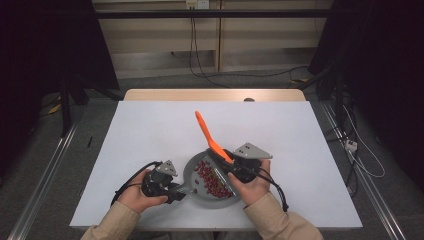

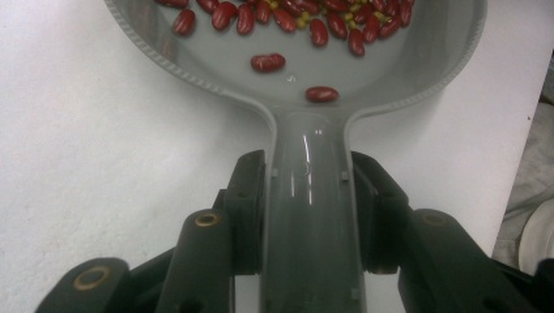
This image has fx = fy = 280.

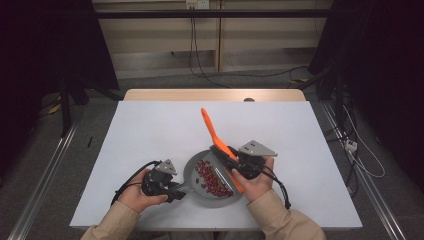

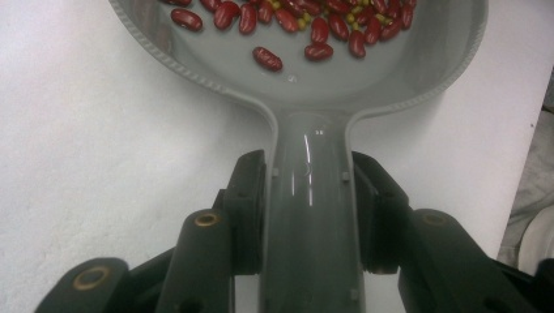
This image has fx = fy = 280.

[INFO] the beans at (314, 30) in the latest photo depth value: 18.2 cm
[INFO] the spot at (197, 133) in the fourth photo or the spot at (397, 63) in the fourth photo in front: the spot at (197, 133) in the fourth photo
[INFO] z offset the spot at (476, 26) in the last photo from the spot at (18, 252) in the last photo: 3.6 cm
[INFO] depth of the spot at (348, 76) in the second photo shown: 14.3 cm
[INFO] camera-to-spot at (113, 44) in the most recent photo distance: 15.5 cm
